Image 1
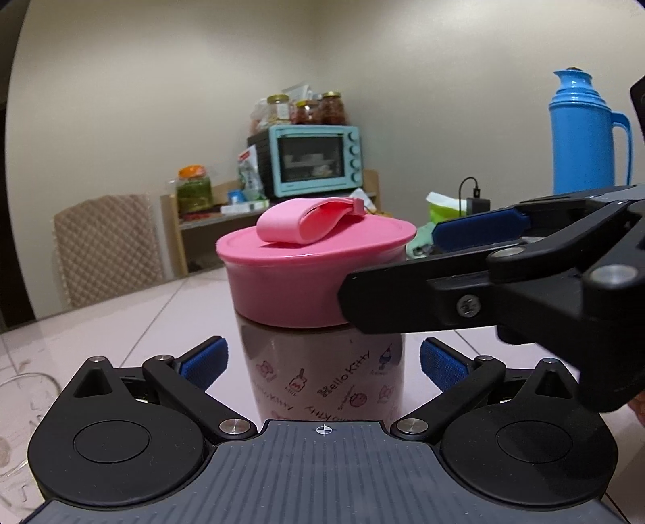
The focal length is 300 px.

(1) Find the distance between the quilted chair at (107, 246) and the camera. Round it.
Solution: 0.90 m
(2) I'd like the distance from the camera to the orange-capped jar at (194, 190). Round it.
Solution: 1.07 m
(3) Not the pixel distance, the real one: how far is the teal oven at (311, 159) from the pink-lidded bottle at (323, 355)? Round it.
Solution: 1.22 m
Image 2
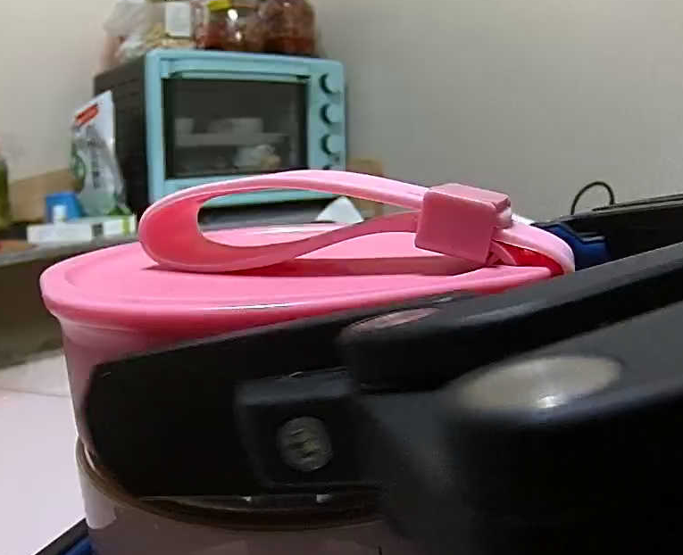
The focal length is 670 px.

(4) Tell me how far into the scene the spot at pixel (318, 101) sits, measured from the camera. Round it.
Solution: 1.30 m
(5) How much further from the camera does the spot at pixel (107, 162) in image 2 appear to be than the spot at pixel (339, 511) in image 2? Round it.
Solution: 1.02 m
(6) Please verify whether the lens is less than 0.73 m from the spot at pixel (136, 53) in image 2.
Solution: no
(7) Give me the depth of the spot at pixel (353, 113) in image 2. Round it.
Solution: 1.35 m
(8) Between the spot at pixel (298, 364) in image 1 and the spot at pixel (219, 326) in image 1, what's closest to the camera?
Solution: the spot at pixel (298, 364) in image 1
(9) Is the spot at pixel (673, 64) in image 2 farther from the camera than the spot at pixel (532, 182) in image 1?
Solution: yes
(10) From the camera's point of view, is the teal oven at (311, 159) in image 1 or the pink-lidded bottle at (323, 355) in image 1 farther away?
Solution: the teal oven
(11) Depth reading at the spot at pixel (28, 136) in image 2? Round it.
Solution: 1.18 m
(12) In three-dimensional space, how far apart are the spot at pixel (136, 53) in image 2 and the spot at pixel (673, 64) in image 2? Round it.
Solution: 0.91 m
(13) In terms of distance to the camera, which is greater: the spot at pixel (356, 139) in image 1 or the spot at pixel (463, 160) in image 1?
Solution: the spot at pixel (356, 139) in image 1
